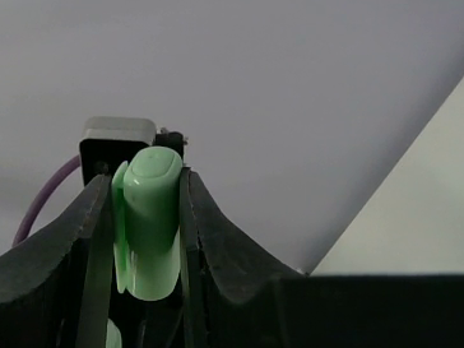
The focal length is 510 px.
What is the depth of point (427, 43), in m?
0.600
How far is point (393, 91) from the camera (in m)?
0.623
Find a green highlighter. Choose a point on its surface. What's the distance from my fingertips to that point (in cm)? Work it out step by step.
Where the fingertips would meet: pixel (148, 185), depth ≈ 14.9 cm
Green highlighter: pixel (144, 185), depth ≈ 13.6 cm
Forward = object depth - fingertip depth = 13.6 - 14.9 = -1.3 cm
Right of the fingertips ≈ 0.0 cm
Down from the fingertips ≈ -0.2 cm
Straight-line distance = √(forward² + right² + down²) = √((-1.3)² + 0.0² + (-0.2)²) = 1.3 cm
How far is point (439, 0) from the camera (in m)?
0.583
